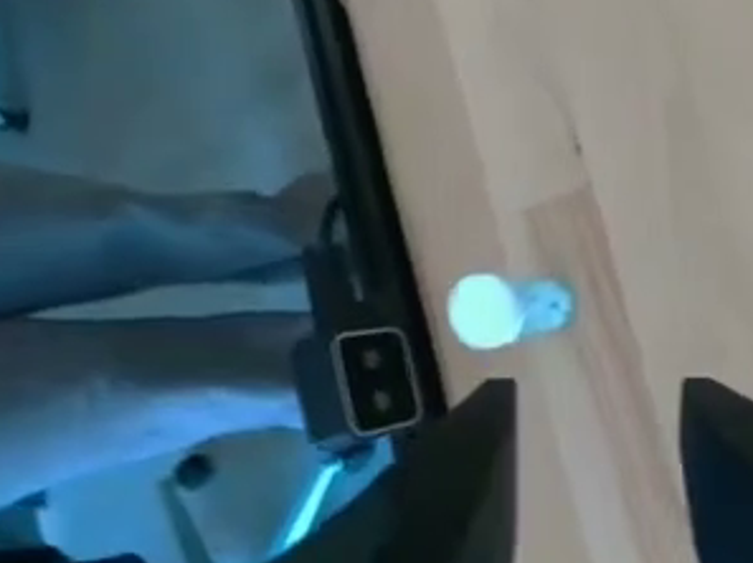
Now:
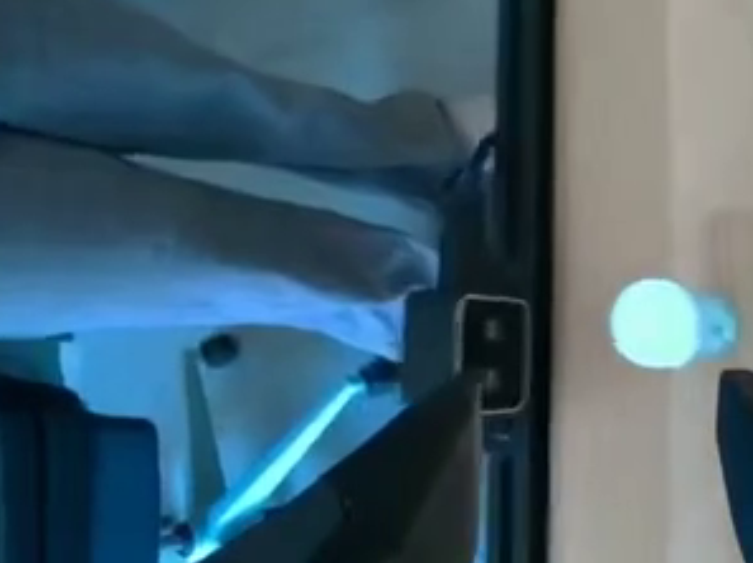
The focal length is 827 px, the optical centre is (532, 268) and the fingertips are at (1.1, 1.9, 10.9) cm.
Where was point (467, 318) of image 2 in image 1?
[345, 354]
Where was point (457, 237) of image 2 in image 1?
[320, 289]
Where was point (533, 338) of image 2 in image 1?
[415, 360]
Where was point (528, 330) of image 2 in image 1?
[408, 354]
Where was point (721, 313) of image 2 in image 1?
[555, 292]
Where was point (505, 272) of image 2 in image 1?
[374, 309]
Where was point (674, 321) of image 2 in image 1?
[498, 306]
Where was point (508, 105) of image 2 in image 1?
[343, 166]
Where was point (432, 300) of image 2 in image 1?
[313, 349]
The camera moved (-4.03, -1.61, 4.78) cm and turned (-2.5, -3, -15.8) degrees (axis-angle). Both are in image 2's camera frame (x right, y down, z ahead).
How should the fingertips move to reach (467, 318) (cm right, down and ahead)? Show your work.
Match in image 1: (345, 354)
Lens distortion: small
With the camera's turn undone = (345, 354) rotated by (2.5, 3, 15.8) degrees = (379, 270)
Parallax in x = 379 − 467 = -88 px
Pixels from centre = 379 − 532 = -153 px
Depth = (focal length × move right − pixels from centre × move ahead) / parallax = (827 × (-4.03) − (-153) × 4.78) / (-88) = (-3332.81 − (-731.34)) / (-88) = -2601.47 / (-88) = 29.6 cm
Right of the camera = (x − centre x) × depth / focal length = (467 − 532) × 29.6 / 827 = -2.3 cm
Down from the camera = (y − centre y) × depth / focal length = (318 − 268) × 29.6 / 827 = 1.8 cm
Offset = (right, down, depth) − fingertips = (-2.3, 1.8, 29.6) − (1.1, 1.9, 10.9) = (-3.4, -0.1, 18.7) cm
Between the fingers? no
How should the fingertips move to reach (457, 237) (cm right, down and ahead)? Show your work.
Match in image 1: (320, 289)
Lens distortion: small
With the camera's turn undone = (320, 289) rotated by (2.5, 3, 15.8) degrees = (372, 201)
Parallax in x = 372 − 457 = -85 px
Pixels from centre = 372 − 532 = -160 px
Depth = (focal length × move right − pixels from centre × move ahead) / parallax = (827 × (-4.03) − (-160) × 4.78) / (-85) = (-3332.81 − (-764.8)) / (-85) = -2568.01 / (-85) = 30.2 cm
Right of the camera = (x − centre x) × depth / focal length = (457 − 532) × 30.2 / 827 = -2.7 cm
Down from the camera = (y − centre y) × depth / focal length = (237 − 268) × 30.2 / 827 = -1.1 cm
Offset = (right, down, depth) − fingertips = (-2.7, -1.1, 30.2) − (1.1, 1.9, 10.9) = (-3.8, -3.0, 19.3) cm
Between the fingers? no
